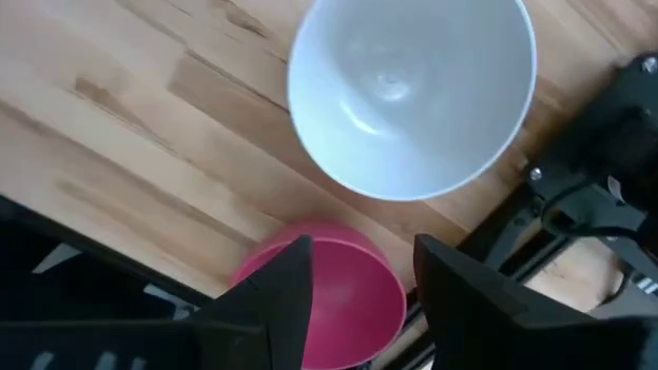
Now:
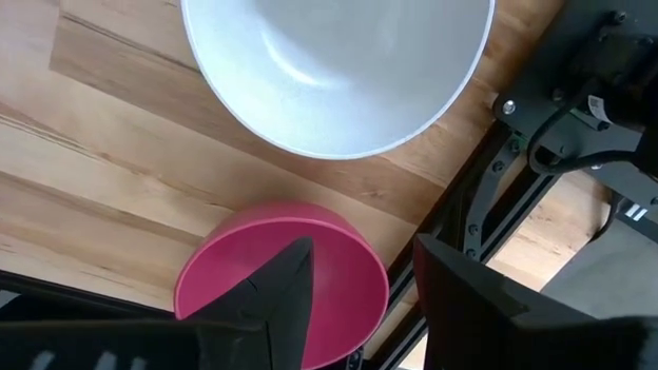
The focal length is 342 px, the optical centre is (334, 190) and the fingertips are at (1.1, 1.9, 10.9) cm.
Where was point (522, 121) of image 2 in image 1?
[545, 188]
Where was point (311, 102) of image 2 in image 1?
[368, 146]
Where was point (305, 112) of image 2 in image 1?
[362, 155]
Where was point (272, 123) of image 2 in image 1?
[332, 157]
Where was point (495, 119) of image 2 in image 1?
[521, 182]
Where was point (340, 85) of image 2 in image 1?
[395, 137]
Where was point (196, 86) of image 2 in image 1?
[278, 118]
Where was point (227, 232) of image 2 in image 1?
[280, 242]
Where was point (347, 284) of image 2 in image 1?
[369, 301]
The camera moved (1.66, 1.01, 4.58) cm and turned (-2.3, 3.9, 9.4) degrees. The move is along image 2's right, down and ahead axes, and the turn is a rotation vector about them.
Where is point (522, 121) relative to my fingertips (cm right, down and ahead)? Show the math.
In image 1: (545, 188)
Lens distortion: small
With the camera's turn undone = (545, 188) rotated by (2.3, -3.9, -9.4) degrees = (511, 143)
Shift in y = 143 − 121 = 22 px
Pixels from centre = 143 − 190 = -47 px
Depth = (focal length × move down − pixels from centre × move ahead) ÷ shift = (342 × 1.01 − (-47) × 4.58) ÷ 22 = (345.42 − (-215.26)) ÷ 22 = 560.68 ÷ 22 = 25.5 cm
Right of the camera = (x − centre x) × depth ÷ focal length = (522 − 334) × 25.5 ÷ 342 = 14.0 cm
Down from the camera = (y − centre y) × depth ÷ focal length = (121 − 190) × 25.5 ÷ 342 = -5.1 cm
From the fingertips = (right, down, depth) − fingertips = (14.0, -5.1, 25.5) − (1.1, 1.9, 10.9) = (12.9, -7.0, 14.6) cm
Would closing now pinch that exact spot? no
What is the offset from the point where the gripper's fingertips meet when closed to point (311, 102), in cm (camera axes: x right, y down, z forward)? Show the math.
In image 1: (368, 146)
Lens distortion: small
With the camera's turn undone = (368, 146) rotated by (2.3, -3.9, -9.4) degrees = (336, 129)
Shift in y = 129 − 102 = 27 px
Pixels from centre = 129 − 190 = -61 px
Depth = (focal length × move down − pixels from centre × move ahead) ÷ shift = (342 × 1.01 − (-61) × 4.58) ÷ 27 = (345.42 − (-279.38)) ÷ 27 = 624.8 ÷ 27 = 23.1 cm
Right of the camera = (x − centre x) × depth ÷ focal length = (311 − 334) × 23.1 ÷ 342 = -1.6 cm
Down from the camera = (y − centre y) × depth ÷ focal length = (102 − 190) × 23.1 ÷ 342 = -5.9 cm
From the fingertips = (right, down, depth) − fingertips = (-1.6, -5.9, 23.1) − (1.1, 1.9, 10.9) = (-2.7, -7.8, 12.2) cm
Would closing now pinch that exact spot? no
